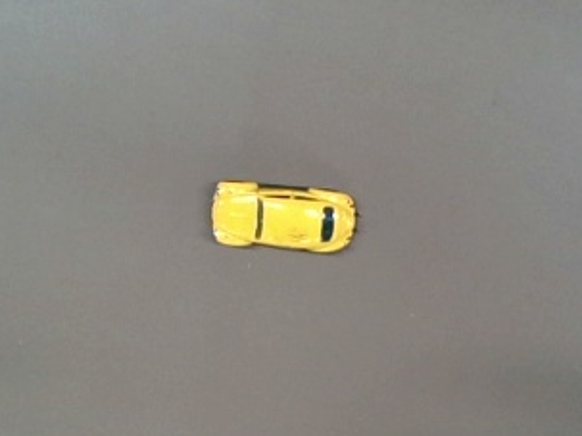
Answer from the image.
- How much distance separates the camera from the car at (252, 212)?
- Maybe 54.5 cm.
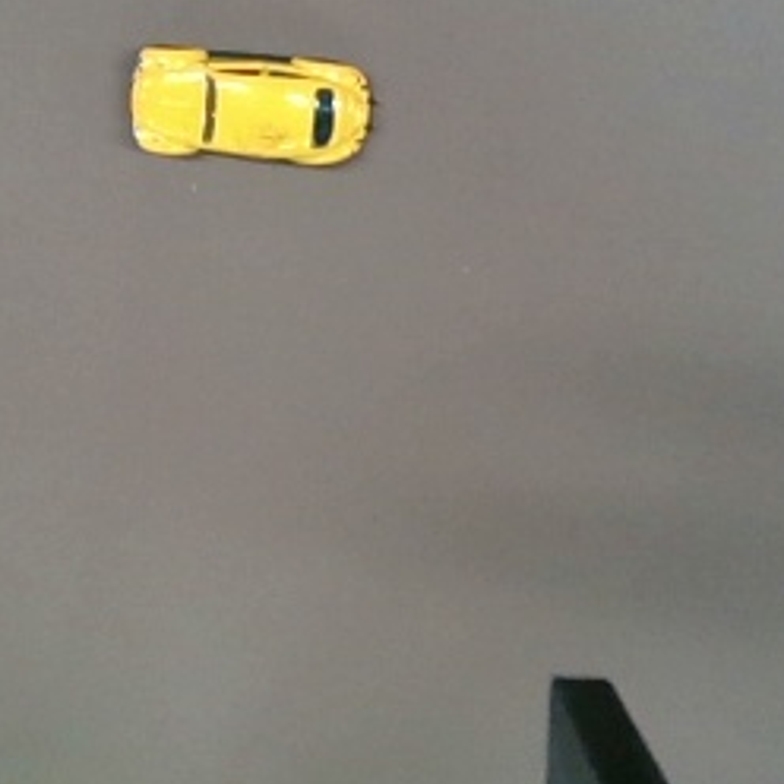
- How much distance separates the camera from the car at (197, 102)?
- Maybe 53.8 cm.
